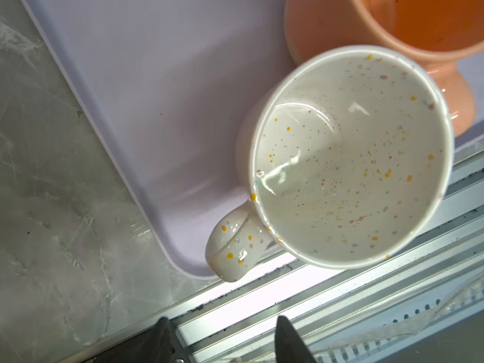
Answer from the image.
After mirroring the image left-to-right, would the white speckled mug located at column 344, row 149 sit to the right or left of the orange mug located at column 434, row 12?
right
Suppose the picture is mirrored top-to-bottom. Is the white speckled mug located at column 344, row 149 then to the left or right of the orange mug located at column 434, row 12?
left
Cropping in from just one edge, from which edge, bottom or top, would the orange mug located at column 434, row 12 survive longer than the white speckled mug located at column 344, row 149?
bottom
